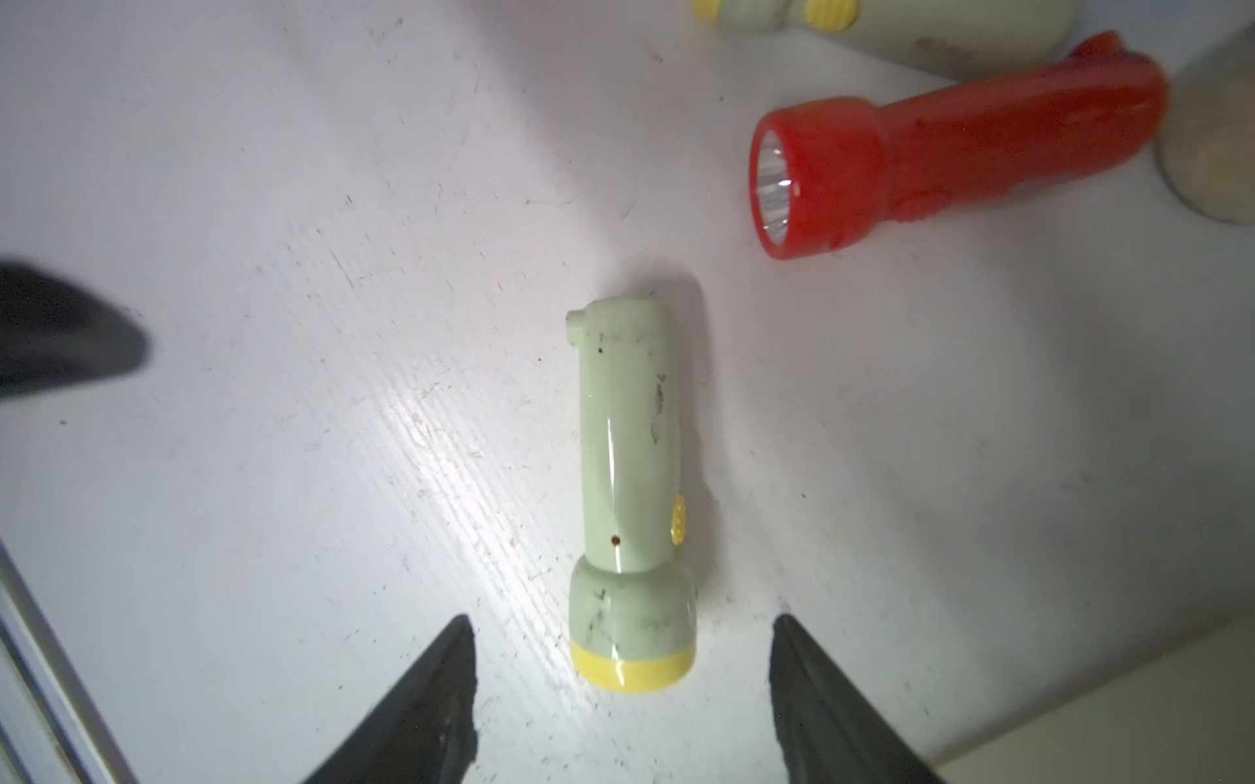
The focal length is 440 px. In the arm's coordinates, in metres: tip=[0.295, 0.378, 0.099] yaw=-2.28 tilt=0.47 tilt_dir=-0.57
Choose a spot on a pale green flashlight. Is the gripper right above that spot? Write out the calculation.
Pale green flashlight: pixel (633, 489)
Going straight down, the gripper lands at: (637, 548)
Error right in the picture ≈ -0.002 m
Error up in the picture ≈ 0.019 m
Picture right, in the arm's axes = (cos(yaw), sin(yaw)) = (cos(-2.28), sin(-2.28)) = (-0.651, -0.759)
Picture up, in the arm's axes = (-sin(yaw), cos(yaw)) = (0.759, -0.651)
Move = error right × picture right + error up × picture up = -0.002 × (-0.651, -0.759) + 0.019 × (0.759, -0.651) = (0.016, -0.011) m
New position = tip + move = (0.295, 0.378) + (0.016, -0.011) = (0.311, 0.367) m
Length of the move = √(0.016² + (-0.011)²) = 0.019 m
Lined up (within 0.02 m)? 0.019 < 0.02, so yes
